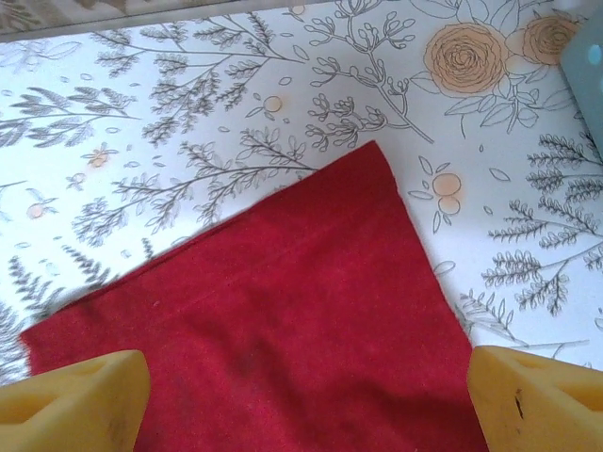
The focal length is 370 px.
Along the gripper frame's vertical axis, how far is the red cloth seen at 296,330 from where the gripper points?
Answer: down: 4.0 cm
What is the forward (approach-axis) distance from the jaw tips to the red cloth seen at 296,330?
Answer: 5.9 cm
